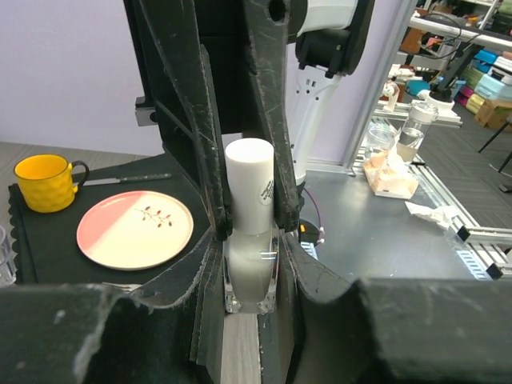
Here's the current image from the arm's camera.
Q1. If someone pokes the left side of the white cap at x=426, y=112 from the camera's perspective, does it slide farther or closer with respect to the yellow mug?
A1. farther

Q2. When adding a border on one side to centre the yellow mug, which side gets the border, left or right?
A2. left

Q3. If the screen darkens row by row starting at the top, which of the white cap at x=426, y=112 or the yellow mug goes dark first?
A3. the white cap

Q4. If the image is read out row by row starting from the top, is the yellow mug reached after the white cap at x=426, y=112?
A4. yes

